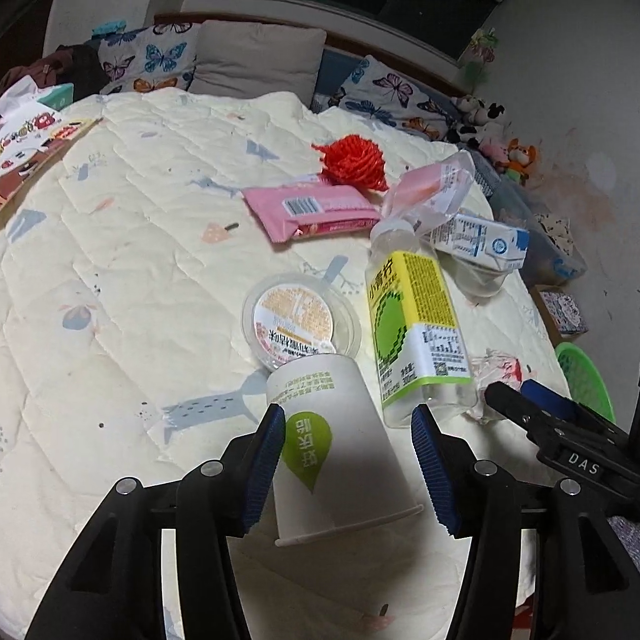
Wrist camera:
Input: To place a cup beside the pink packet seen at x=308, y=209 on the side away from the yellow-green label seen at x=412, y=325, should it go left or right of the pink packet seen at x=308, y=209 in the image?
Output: left
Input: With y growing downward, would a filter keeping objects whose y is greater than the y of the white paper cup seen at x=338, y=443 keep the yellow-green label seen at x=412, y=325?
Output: no
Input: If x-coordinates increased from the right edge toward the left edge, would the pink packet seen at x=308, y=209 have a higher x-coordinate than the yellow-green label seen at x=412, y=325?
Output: yes
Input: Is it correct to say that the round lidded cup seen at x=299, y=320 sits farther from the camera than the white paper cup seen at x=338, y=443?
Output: yes
